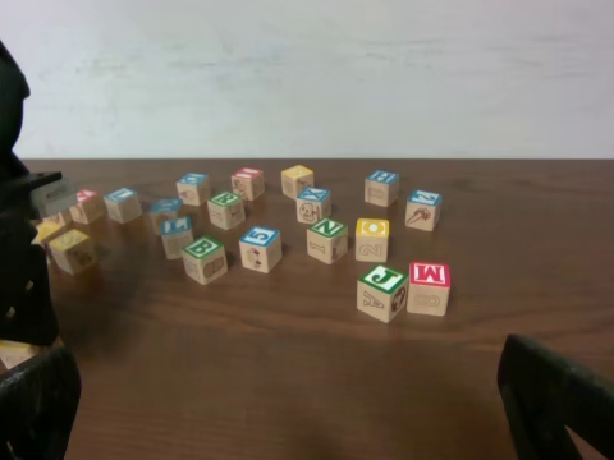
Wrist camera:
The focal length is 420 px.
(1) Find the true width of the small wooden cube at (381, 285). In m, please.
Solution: 0.042 metres.
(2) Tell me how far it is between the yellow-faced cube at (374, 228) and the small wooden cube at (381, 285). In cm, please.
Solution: 8.3 centimetres.
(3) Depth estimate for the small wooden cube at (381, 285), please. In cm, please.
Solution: 32.2 centimetres.
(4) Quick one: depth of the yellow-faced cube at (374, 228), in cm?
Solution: 39.1 centimetres.
